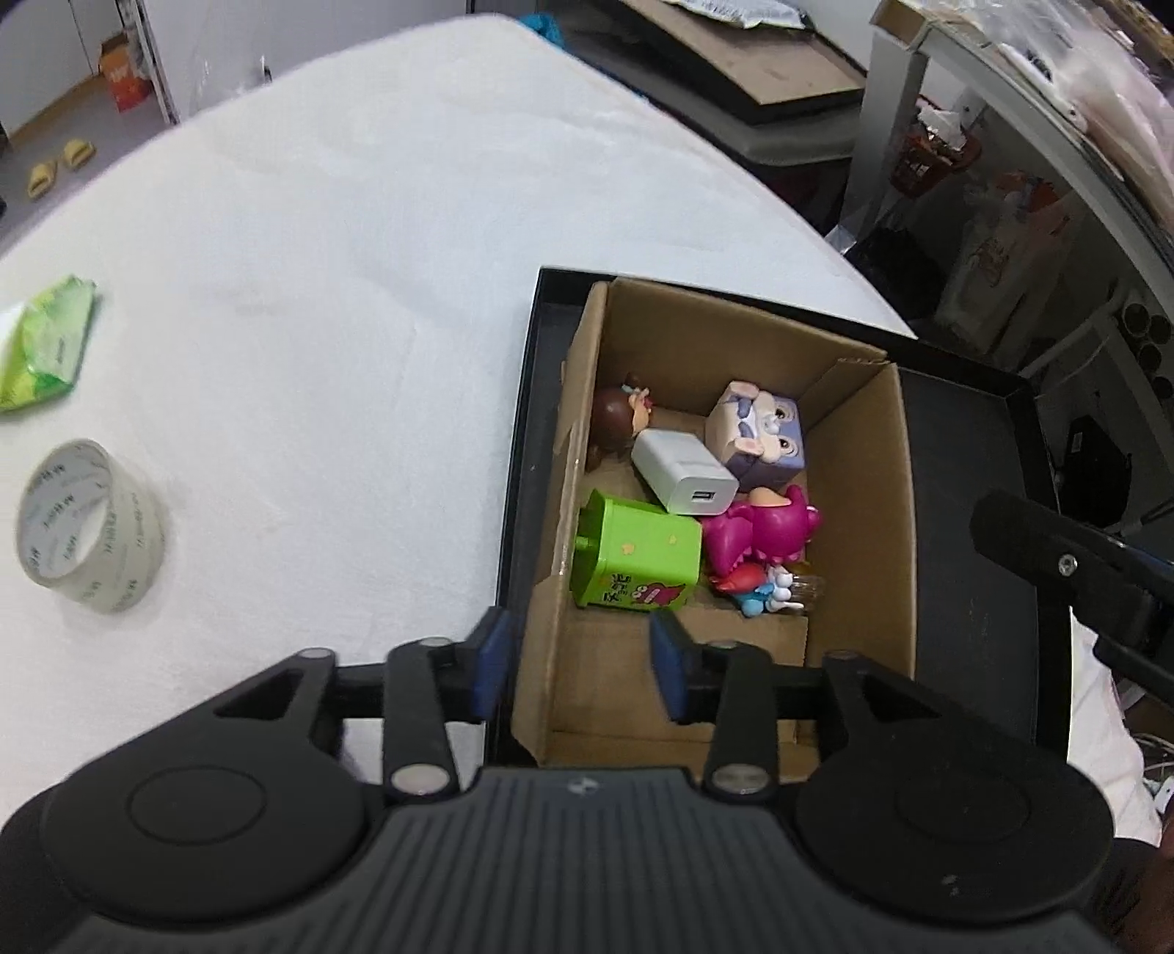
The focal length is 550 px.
Judging by the photo, is the cardboard box near (859, 478) more to the left or more to the right than the brown-haired figurine near (621, 419)? Return JSON. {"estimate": "right"}
With the cardboard box near (859, 478) as the reference, is the glossy green plastic block near (639, 558) to its left or right in the image? Return JSON. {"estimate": "left"}
With respect to the glossy green plastic block near (639, 558), what is the relative position of the cubic lilac bunny-faced toy near (764, 434) along the camera's left/right, up/down and forward/back axes? Give it in inches. Positive means right and up and forward. Return JSON. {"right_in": 3, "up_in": 2, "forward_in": 1}
